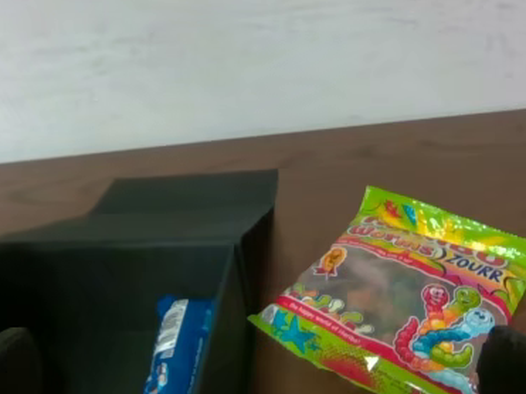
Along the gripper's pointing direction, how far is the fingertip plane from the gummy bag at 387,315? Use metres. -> Around 0.158 m to go.
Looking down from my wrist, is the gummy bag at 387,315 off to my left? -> No
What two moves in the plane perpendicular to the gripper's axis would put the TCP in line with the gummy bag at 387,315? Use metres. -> It's 0.083 m right and 0.116 m down.
